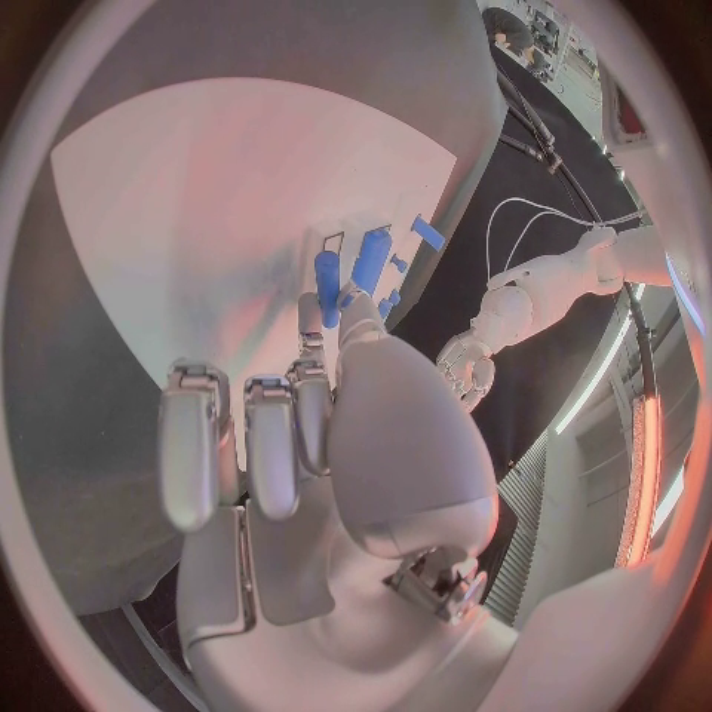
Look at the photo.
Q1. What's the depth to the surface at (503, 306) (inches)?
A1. 12

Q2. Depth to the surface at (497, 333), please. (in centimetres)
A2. 31

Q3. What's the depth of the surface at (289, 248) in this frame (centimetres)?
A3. 11

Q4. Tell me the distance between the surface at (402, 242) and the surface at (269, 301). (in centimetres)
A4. 19

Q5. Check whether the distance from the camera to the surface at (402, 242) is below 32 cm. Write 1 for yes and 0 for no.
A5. 1

